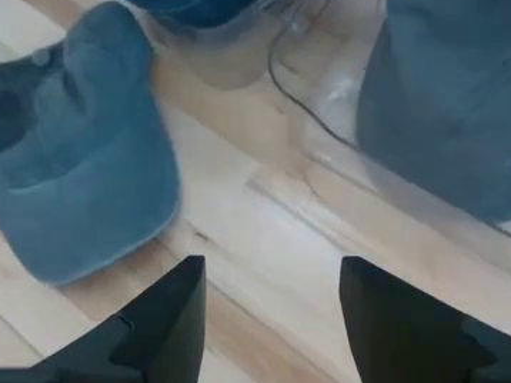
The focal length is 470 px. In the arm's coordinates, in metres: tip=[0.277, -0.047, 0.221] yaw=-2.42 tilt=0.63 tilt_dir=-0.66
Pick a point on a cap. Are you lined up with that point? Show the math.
Cap: at (57, 147)
Where the gripper would land if it went straight down: (294, 301)
Error right in the picture ≈ -0.164 m
Error up in the picture ≈ 0.106 m
Picture right, in the arm's axes = (cos(yaw), sin(yaw)) = (cos(-2.42), sin(-2.42)) = (-0.751, -0.661)
Picture up, in the arm's axes = (-sin(yaw), cos(yaw)) = (0.661, -0.751)
Move = error right × picture right + error up × picture up = -0.164 × (-0.751, -0.661) + 0.106 × (0.661, -0.751) = (0.193, 0.029) m
Target = tip + move = (0.277, -0.047) + (0.193, 0.029) = (0.470, -0.018) m
Distance to move = √(0.193² + 0.029²) = 0.195 m
Lined up (within 0.02 m)? 0.195 ≥ 0.02, so no
